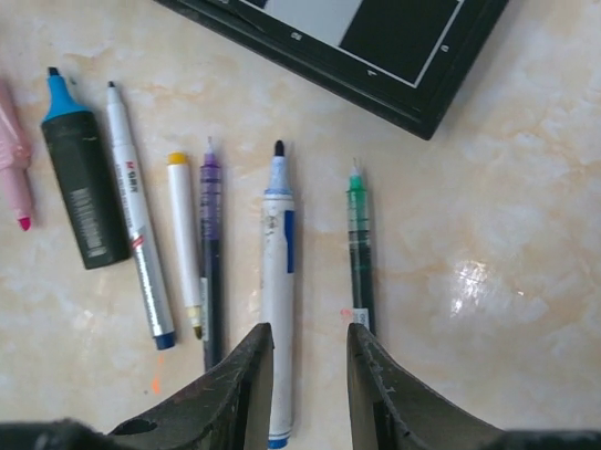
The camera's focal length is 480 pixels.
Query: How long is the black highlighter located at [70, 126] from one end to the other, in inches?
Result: About 3.9 inches.
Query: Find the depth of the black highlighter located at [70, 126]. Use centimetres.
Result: Roughly 22.5 centimetres from the viewpoint.
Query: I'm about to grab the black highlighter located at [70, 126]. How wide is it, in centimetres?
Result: My estimate is 2.5 centimetres.
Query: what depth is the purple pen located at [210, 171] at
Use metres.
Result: Roughly 0.222 metres.
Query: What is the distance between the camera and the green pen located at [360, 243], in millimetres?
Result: Approximately 210 millimetres.
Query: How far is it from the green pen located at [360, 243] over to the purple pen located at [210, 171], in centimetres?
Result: Around 7.7 centimetres.
